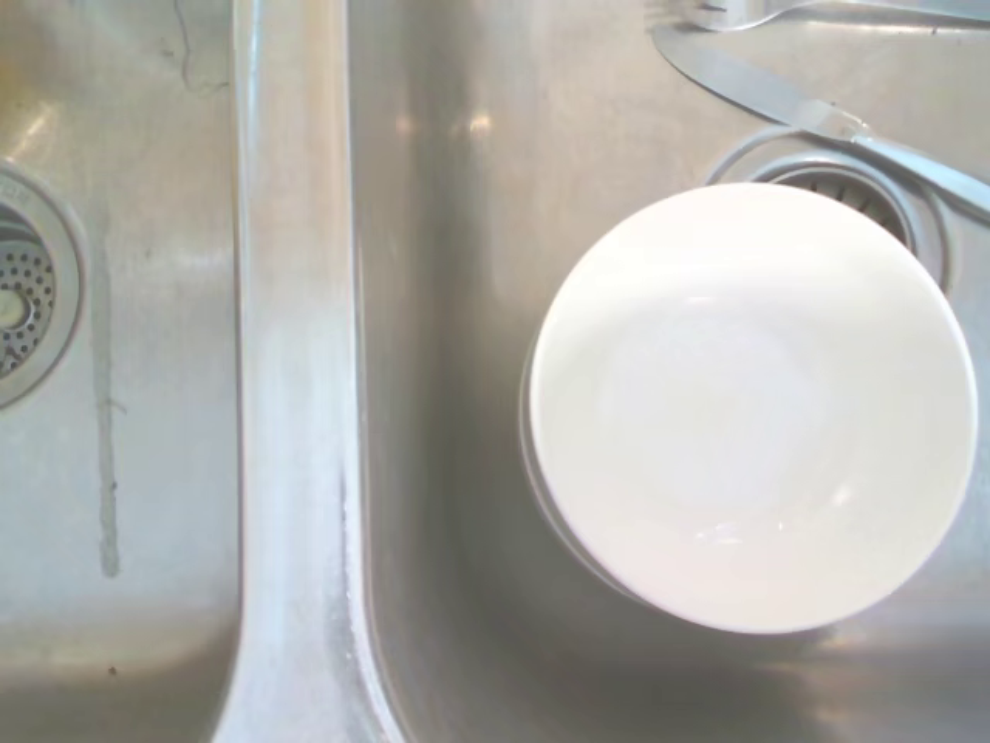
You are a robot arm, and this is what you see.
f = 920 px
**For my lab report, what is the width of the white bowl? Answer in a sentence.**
The white bowl is roughly 15.4cm across.

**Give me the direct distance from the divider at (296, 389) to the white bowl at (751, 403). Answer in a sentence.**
The divider and the white bowl are 17.9cm apart.

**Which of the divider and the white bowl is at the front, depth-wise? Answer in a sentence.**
Depth-wise, of the divider and the white bowl, the nearer is the divider.

